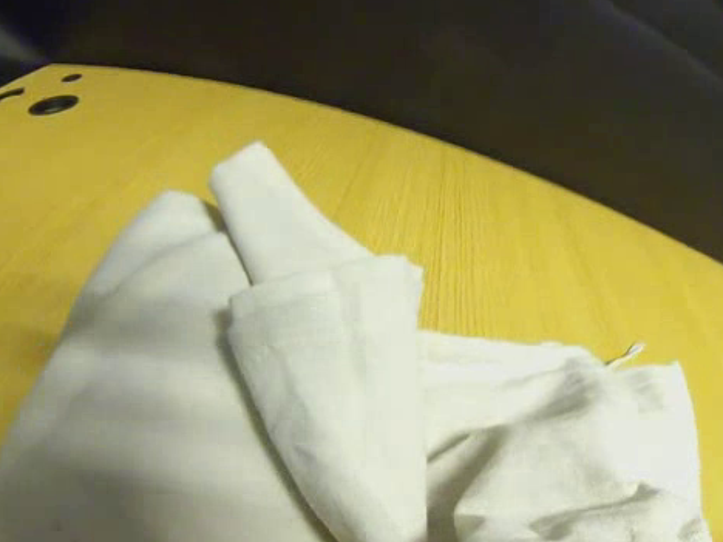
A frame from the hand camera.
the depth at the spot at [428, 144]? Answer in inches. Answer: 20.1
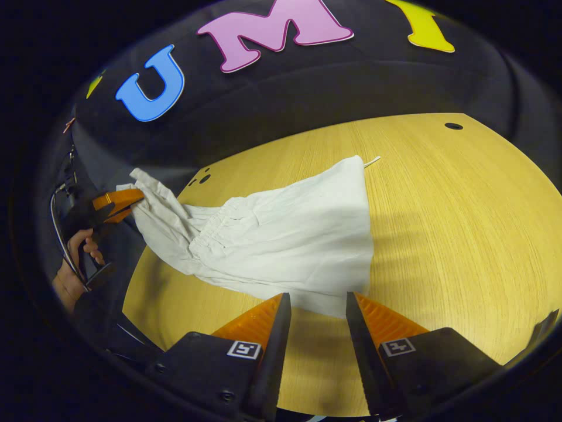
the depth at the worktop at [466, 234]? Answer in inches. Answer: 5.8
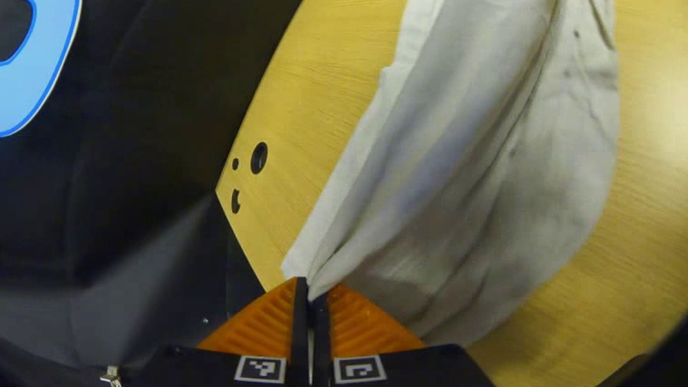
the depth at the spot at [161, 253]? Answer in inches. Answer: 18.4
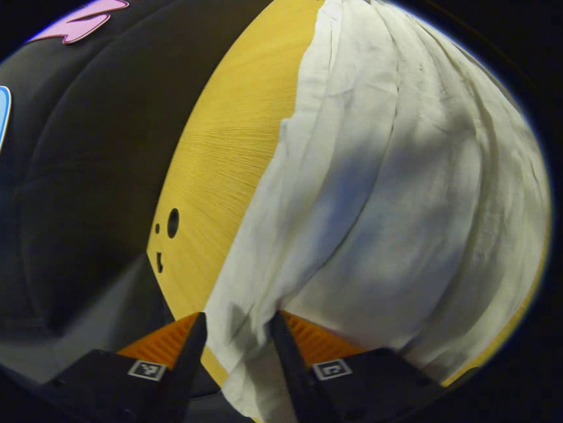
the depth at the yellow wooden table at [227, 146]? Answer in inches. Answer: 9.3
